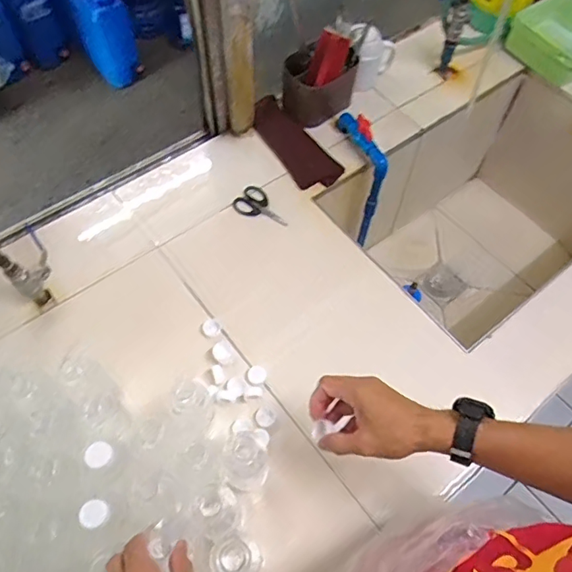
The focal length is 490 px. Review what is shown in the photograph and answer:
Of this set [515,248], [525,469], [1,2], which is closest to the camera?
[525,469]

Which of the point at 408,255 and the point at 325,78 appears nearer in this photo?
the point at 325,78

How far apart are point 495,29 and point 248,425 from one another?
109.3 cm

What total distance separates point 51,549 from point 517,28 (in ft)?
4.31

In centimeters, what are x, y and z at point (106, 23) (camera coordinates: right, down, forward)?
(-86.0, -125.8, 235.7)

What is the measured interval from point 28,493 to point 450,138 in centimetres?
131.3

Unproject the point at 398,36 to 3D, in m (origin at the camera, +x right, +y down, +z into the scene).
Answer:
(0.286, -0.634, 1.251)

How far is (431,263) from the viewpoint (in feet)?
4.48

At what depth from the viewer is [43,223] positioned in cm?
89.3

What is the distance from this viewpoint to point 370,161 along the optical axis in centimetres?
98.2

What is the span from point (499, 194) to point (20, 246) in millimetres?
1273

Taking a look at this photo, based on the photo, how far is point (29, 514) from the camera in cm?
50.9

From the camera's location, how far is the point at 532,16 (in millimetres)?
1175

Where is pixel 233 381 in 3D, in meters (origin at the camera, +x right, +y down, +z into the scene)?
(-0.079, 0.144, 0.746)

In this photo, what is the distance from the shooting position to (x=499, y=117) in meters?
1.31

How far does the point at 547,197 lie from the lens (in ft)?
4.59

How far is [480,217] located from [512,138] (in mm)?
239

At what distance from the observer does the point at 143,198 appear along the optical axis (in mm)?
922

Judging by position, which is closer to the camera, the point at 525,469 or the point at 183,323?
the point at 525,469

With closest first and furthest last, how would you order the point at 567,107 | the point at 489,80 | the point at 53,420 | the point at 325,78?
the point at 53,420
the point at 325,78
the point at 567,107
the point at 489,80

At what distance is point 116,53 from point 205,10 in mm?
1910

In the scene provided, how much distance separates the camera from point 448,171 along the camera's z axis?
1460mm

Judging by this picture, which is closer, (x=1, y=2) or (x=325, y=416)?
(x=325, y=416)
